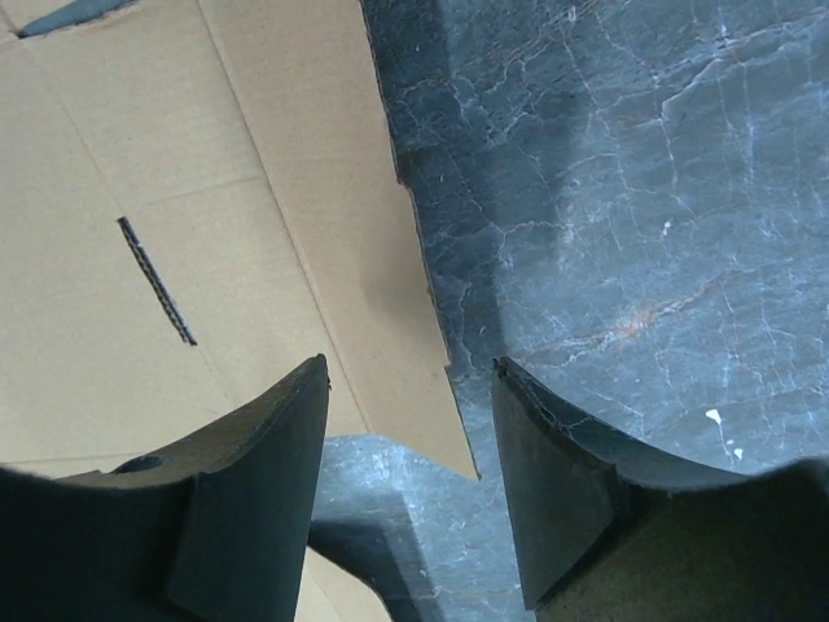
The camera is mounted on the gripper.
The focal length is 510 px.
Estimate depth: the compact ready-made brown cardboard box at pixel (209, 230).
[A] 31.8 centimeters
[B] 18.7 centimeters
[B]
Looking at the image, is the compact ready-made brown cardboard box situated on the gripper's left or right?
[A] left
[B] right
[A]
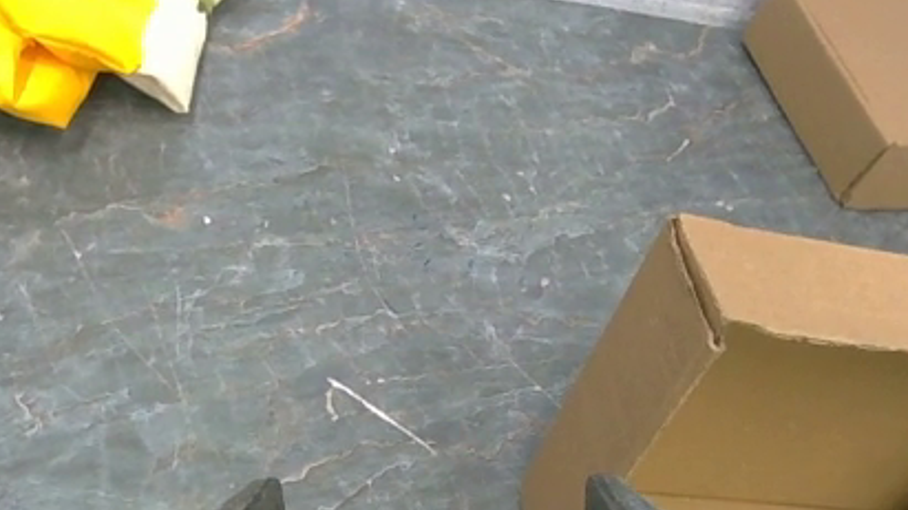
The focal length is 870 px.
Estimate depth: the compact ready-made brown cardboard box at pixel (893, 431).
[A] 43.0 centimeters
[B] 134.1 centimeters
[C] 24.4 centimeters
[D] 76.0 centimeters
[A]
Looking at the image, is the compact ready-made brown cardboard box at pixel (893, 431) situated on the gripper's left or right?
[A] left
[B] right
[B]
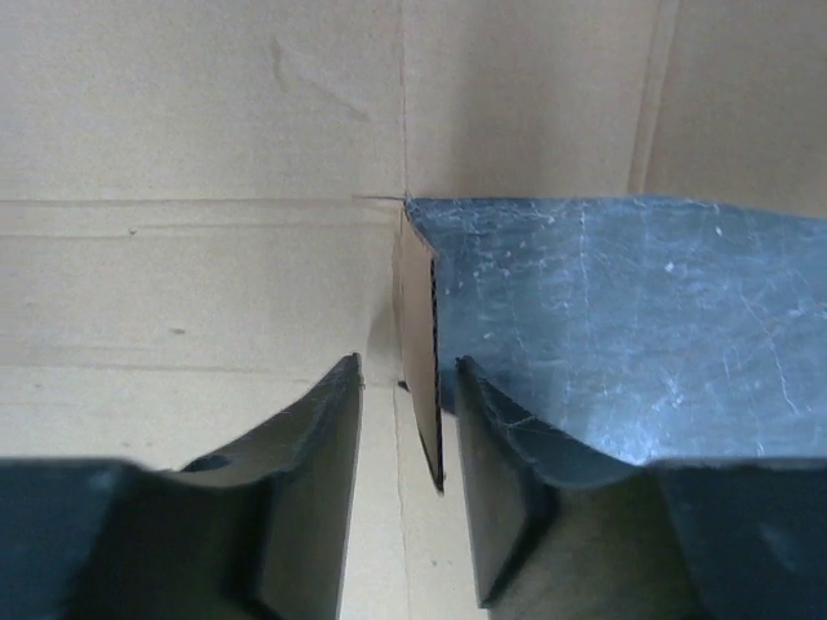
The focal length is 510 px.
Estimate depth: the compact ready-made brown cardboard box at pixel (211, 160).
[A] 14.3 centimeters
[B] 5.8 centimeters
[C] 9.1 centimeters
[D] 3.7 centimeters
[A]
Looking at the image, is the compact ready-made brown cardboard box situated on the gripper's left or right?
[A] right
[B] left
[B]
